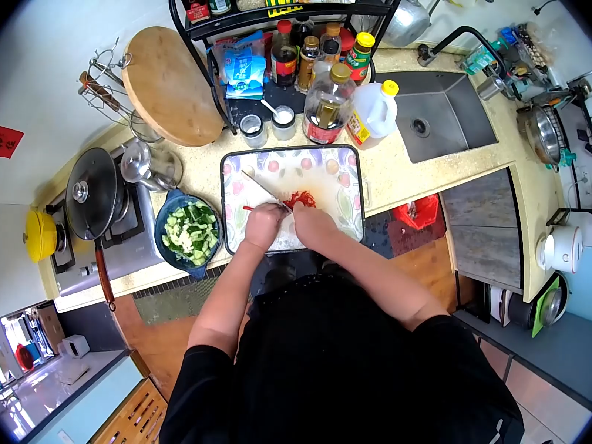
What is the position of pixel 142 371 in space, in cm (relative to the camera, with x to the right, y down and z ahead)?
(-128.2, 122.3, 125.8)

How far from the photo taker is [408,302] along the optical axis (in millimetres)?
331

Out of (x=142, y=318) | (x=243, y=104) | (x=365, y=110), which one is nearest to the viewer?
(x=365, y=110)

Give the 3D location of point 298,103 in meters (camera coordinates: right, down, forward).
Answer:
(0.007, -0.344, 0.597)

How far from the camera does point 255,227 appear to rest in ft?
1.735

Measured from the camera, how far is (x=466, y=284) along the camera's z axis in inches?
54.44

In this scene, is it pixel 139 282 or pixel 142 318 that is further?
pixel 142 318

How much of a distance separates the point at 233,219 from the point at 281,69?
1.409 ft

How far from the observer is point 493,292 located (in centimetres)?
110.4

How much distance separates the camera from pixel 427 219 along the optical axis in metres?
1.241

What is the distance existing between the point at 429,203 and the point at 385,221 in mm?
331

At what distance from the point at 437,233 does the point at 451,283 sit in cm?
47.4

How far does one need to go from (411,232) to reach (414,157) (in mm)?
801

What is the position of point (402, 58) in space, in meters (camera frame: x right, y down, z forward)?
(0.412, -0.640, 0.644)

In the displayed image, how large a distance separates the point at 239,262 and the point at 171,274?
334 millimetres

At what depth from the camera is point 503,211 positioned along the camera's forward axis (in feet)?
2.853

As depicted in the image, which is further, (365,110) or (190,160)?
(190,160)

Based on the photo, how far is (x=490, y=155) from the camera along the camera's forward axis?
0.664m

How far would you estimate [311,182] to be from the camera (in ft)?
2.031

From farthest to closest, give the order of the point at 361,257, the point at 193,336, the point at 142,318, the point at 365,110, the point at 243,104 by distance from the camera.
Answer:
the point at 142,318, the point at 243,104, the point at 365,110, the point at 361,257, the point at 193,336

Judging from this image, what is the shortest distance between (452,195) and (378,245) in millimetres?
674

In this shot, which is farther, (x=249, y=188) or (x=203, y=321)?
(x=249, y=188)

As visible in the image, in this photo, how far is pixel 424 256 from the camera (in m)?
1.505
